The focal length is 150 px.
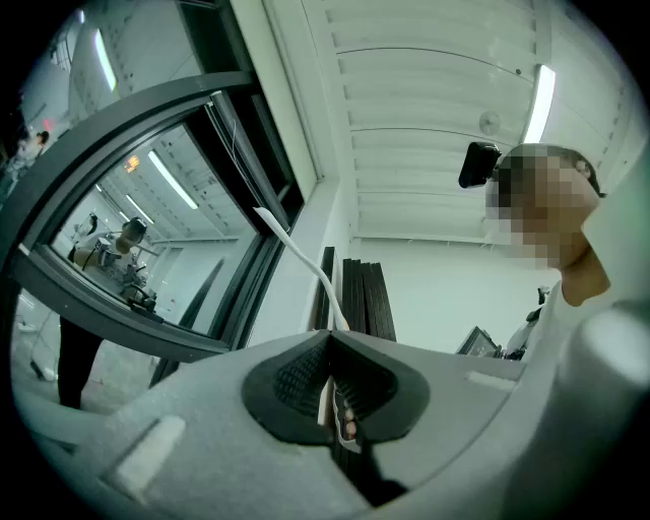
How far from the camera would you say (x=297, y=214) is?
1031 millimetres

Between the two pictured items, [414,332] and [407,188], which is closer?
[414,332]

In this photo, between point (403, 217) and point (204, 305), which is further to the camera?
point (403, 217)

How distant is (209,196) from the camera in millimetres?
2228

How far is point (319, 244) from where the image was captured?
830mm

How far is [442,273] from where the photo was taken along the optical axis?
1345 millimetres

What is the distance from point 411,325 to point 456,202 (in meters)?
1.586

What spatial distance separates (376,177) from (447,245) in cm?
113.6

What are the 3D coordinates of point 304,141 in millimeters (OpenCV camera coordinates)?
(-195, -943, 1075)

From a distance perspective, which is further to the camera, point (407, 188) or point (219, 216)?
point (219, 216)

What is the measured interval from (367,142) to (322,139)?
1.611 feet

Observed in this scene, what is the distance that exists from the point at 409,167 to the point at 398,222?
0.706 meters

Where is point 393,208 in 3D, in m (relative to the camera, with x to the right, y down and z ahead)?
(0.824, -0.606, 1.799)

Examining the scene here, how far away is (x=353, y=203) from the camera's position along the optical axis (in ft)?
5.838

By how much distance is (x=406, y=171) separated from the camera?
1424 millimetres

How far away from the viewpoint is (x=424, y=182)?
146.6 centimetres

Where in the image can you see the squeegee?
(300, 258)

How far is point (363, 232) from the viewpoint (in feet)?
6.197
